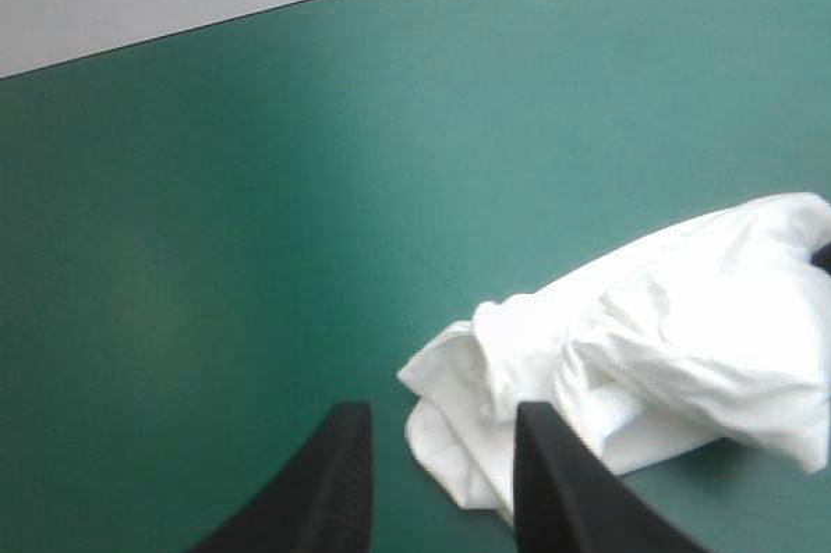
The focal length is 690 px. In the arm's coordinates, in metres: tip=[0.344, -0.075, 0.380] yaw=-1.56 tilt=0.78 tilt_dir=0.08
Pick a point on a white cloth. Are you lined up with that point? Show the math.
White cloth: pixel (704, 332)
Spot straight below the gripper: (484, 535)
Offset right in the picture ≈ 0.103 m
Offset up in the picture ≈ 0.076 m
Picture right, in the arm's axes = (cos(yaw), sin(yaw)) = (cos(-1.56), sin(-1.56)) = (0.011, -1.000)
Picture up, in the arm's axes = (-sin(yaw), cos(yaw)) = (1.000, 0.011)
Move = offset right · picture right + offset up · picture up = 0.103 · (0.011, -1.000) + 0.076 · (1.000, 0.011) = (0.077, -0.102) m
Target = tip + move = (0.344, -0.075) + (0.077, -0.102) = (0.421, -0.177) m
Length of the move = √(0.077² + (-0.102)²) = 0.128 m
Lined up (within 0.02 m)? 0.128 ≥ 0.02, so no
